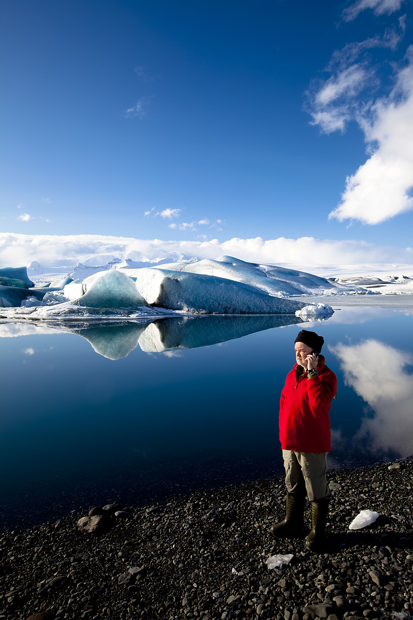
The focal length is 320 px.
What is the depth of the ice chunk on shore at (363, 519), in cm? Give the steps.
Endpoints: (348, 527), (378, 513)
Actual size ≈ 18.8 cm
Size in pixels = √((378 - 348)² + (527 - 513)²) = 33 px
Distance from the camera = focal length · actual size / size in pixels = 320 · 18.8 / 33 = 182.3 cm
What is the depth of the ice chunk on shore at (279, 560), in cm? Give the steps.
Endpoints: (264, 562), (292, 557)
Actual size ≈ 14.0 cm
Size in pixels = √((292 - 264)² + (562 - 557)²) = 28 px
Distance from the camera = focal length · actual size / size in pixels = 320 · 14.0 / 28 = 160.0 cm
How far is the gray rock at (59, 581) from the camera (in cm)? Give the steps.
Endpoints: (50, 586), (65, 576)
Actual size ≈ 9.0 cm
Size in pixels = √((65 - 50)² + (586 - 576)²) = 18 px
Distance from the camera = focal length · actual size / size in pixels = 320 · 9.0 / 18 = 160.0 cm
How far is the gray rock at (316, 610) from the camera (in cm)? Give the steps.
Endpoints: (302, 611), (332, 611)
Actual size ≈ 12.1 cm
Size in pixels = 332 - 302 = 30 px
Distance from the camera = focal length · actual size / size in pixels = 320 · 12.1 / 30 = 129.1 cm
